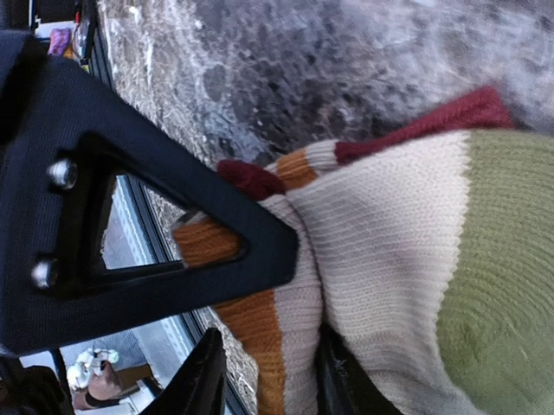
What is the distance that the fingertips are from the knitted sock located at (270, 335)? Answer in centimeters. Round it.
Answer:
2
